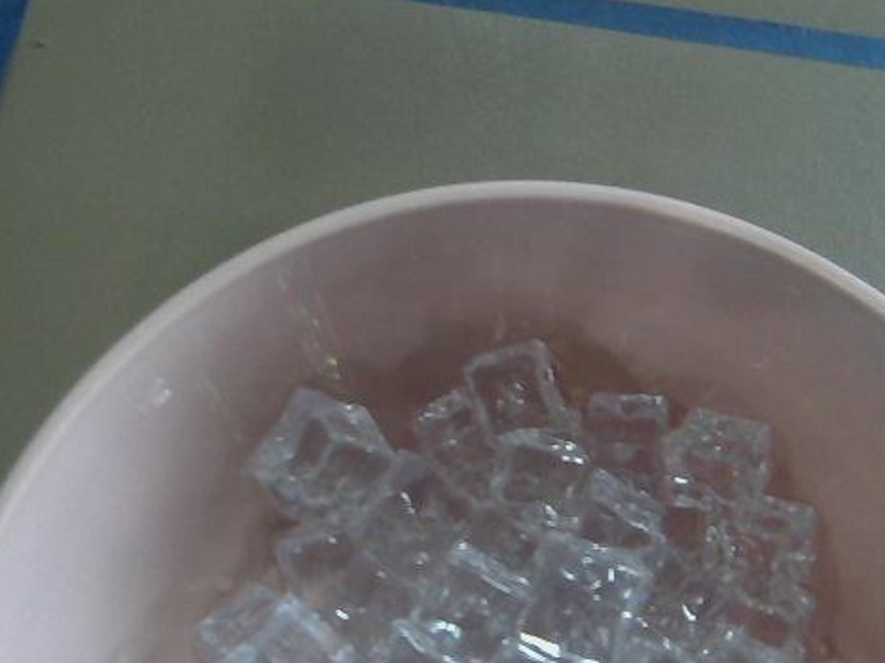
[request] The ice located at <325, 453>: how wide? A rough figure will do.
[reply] 3 cm
